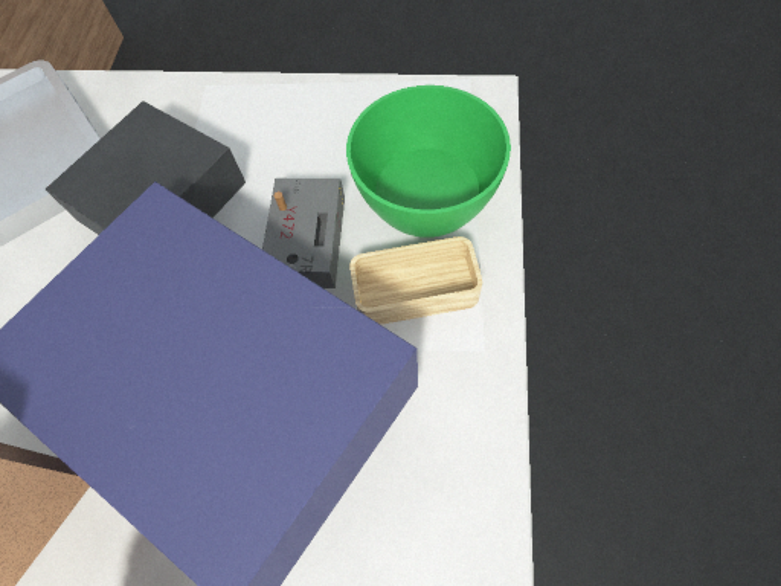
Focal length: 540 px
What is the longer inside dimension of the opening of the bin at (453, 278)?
About 8.1 centimetres

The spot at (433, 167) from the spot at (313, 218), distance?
About 11.1 centimetres

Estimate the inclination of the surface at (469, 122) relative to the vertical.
About 14 degrees

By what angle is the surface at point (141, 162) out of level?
About 0 degrees

